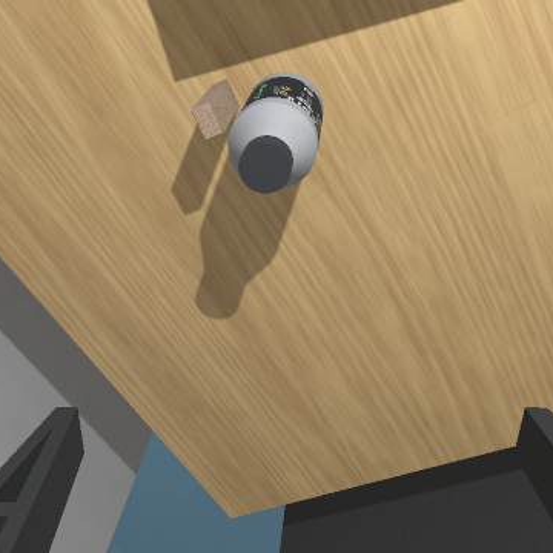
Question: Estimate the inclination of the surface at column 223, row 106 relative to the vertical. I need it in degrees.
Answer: ~0 deg

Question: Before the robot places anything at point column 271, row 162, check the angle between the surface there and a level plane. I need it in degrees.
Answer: ~0 deg

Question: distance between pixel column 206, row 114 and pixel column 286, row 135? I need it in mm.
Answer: ~61 mm

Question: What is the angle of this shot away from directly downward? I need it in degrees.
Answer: ~32 deg

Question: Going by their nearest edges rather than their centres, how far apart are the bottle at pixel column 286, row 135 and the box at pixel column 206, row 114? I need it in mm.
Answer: ~6 mm

